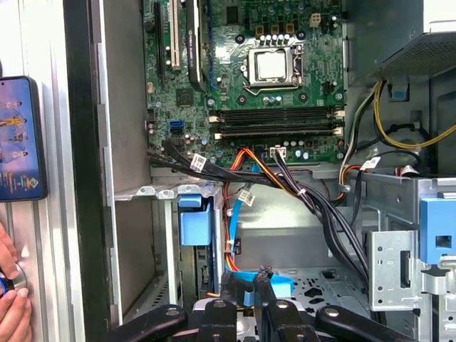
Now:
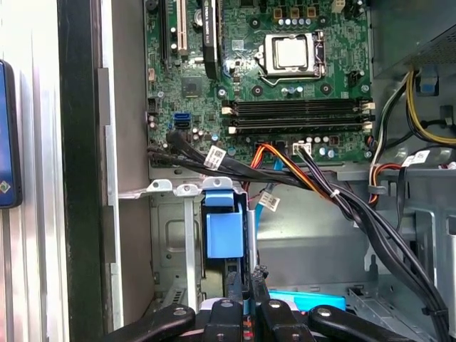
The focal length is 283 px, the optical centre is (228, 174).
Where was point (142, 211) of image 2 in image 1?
[142, 204]
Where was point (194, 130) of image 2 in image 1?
[187, 135]
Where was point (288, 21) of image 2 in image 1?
[268, 36]
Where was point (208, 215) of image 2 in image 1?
[182, 213]
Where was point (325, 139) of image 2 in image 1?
[300, 143]
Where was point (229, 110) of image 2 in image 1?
[216, 119]
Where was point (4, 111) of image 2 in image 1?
[31, 120]
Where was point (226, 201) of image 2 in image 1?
[195, 203]
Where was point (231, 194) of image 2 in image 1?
[199, 198]
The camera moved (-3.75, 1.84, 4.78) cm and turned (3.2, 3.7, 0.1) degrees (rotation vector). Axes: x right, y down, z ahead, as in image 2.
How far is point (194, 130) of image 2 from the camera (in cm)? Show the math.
Same point in image 1: (187, 135)
Lens distortion: small
With the camera's turn undone = (187, 135) rotated by (-3.2, -3.7, -0.1) degrees = (168, 151)
Disparity in x = 168 - 194 = -26 px
Pixels from centre = 168 - 228 = -60 px
Depth = (focal length * move right - pixels from centre * move ahead) / disparity = (283 * (-3.75) - (-60) * 4.78) / (-26) = (-1061.25 - (-286.8)) / (-26) = -774.45 / (-26) = 29.8 cm
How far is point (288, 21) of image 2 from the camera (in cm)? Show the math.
Same point in image 1: (268, 36)
Lens distortion: small
With the camera's turn undone = (268, 36) rotated by (-3.2, -3.7, -0.1) degrees = (249, 56)
Disparity in x = 249 - 288 = -39 px
Pixels from centre = 249 - 228 = 21 px
Depth = (focal length * move right - pixels from centre * move ahead) / disparity = (283 * (-3.75) - 21 * 4.78) / (-39) = (-1061.25 - 100.38) / (-39) = -1161.63 / (-39) = 29.8 cm
